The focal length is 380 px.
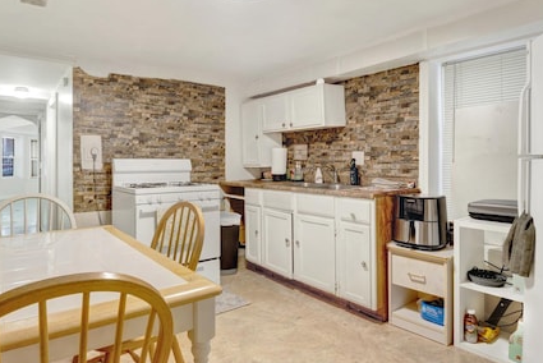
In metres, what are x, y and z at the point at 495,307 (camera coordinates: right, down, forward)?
(1.52, 0.85, 2.69)

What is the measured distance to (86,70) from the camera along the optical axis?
3593mm

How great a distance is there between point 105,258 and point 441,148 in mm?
2667

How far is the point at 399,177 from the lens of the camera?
3.31m

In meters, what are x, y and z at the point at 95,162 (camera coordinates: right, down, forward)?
(-1.78, -0.19, 3.69)

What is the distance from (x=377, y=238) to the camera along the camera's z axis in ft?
9.08

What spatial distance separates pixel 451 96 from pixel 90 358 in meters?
3.10

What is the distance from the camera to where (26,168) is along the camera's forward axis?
879 centimetres

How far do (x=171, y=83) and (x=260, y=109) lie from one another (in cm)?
105

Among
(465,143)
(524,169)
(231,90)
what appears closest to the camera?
(524,169)

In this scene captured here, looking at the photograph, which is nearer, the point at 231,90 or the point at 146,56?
the point at 146,56

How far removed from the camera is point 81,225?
3.70 metres

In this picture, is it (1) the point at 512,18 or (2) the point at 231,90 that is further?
(2) the point at 231,90

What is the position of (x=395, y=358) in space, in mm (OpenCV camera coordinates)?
(715, 1027, 2277)

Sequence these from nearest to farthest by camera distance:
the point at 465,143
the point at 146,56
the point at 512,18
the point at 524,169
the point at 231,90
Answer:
the point at 524,169 < the point at 512,18 < the point at 465,143 < the point at 146,56 < the point at 231,90

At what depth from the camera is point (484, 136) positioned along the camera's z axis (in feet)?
9.12

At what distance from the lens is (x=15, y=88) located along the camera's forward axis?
4.77 meters

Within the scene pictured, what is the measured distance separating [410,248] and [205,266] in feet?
5.68

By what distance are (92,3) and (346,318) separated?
2.77 metres

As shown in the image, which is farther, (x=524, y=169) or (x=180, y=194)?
(x=180, y=194)

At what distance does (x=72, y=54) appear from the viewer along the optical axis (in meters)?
3.39

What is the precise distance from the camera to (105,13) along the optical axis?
245 cm

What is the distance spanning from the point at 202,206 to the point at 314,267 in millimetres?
1149
